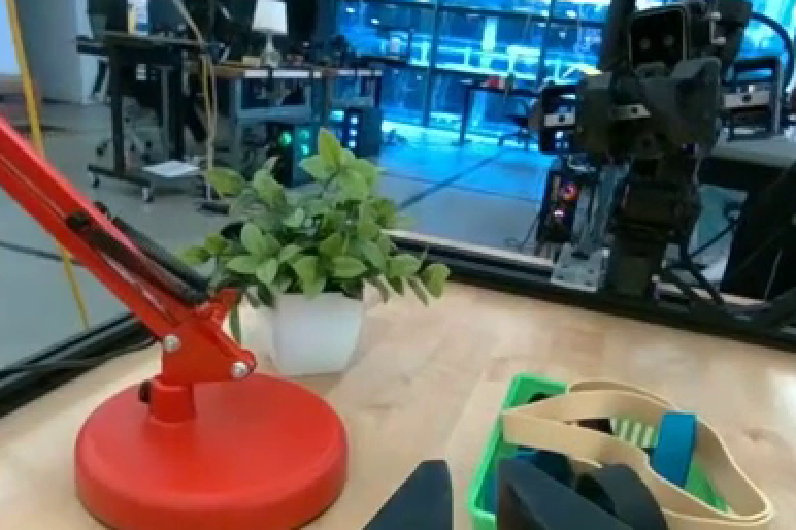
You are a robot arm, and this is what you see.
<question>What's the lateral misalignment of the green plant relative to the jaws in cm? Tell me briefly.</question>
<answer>Approximately 7.5 cm left.</answer>
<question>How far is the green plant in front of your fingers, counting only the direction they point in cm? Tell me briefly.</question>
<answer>Estimated 32.9 cm.</answer>
